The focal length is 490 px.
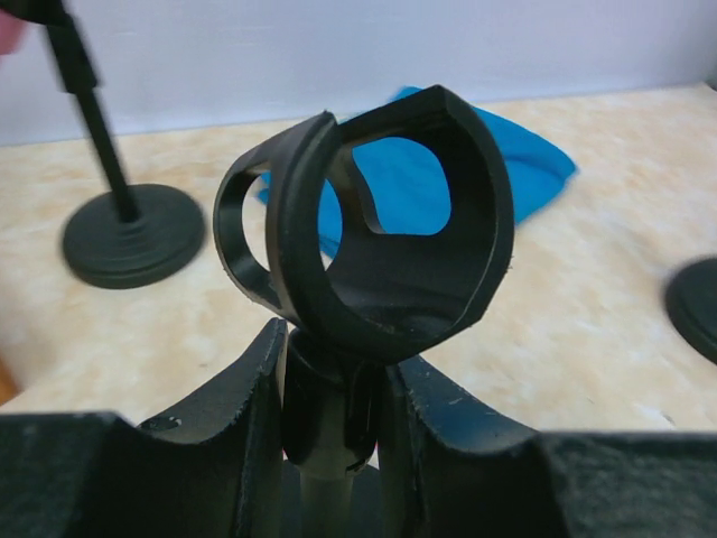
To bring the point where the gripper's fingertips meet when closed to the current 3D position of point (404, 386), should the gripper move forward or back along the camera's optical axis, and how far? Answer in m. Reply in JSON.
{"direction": "back", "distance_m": 0.054}

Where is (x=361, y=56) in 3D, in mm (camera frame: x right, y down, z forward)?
(3, -239, 543)

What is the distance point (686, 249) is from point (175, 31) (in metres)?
0.51

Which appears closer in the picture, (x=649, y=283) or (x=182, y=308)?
(x=182, y=308)

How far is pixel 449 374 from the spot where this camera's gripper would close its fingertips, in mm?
182

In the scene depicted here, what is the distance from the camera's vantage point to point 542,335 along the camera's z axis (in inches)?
13.32

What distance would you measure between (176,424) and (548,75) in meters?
0.67

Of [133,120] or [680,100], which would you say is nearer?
[133,120]

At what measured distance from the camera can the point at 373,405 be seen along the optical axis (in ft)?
0.35

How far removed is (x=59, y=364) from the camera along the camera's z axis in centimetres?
29.7

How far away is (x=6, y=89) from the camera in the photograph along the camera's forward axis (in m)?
0.47

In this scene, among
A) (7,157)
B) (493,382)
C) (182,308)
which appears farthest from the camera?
(7,157)

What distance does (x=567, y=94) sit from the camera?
0.65m

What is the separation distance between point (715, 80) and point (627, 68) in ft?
0.46

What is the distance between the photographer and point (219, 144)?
1.610ft

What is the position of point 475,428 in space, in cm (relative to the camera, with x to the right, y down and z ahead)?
(1.8, 2.4, 7.5)

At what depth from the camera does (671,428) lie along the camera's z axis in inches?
11.59

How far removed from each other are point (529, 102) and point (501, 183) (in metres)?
0.57

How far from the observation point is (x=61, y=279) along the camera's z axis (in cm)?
34.8

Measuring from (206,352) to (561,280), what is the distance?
26.7 centimetres

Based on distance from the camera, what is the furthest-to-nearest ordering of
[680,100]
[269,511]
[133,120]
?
[680,100] → [133,120] → [269,511]

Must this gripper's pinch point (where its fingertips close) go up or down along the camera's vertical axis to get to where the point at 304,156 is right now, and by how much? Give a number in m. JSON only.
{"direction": "up", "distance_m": 0.036}

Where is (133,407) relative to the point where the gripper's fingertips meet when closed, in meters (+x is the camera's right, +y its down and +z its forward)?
(-0.126, 0.063, 0.132)

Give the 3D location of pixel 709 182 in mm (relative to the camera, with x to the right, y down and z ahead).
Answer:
(342, -85, 487)

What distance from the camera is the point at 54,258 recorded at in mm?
364

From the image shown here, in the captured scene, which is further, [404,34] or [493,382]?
[404,34]

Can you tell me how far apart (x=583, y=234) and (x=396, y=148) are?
0.593 ft
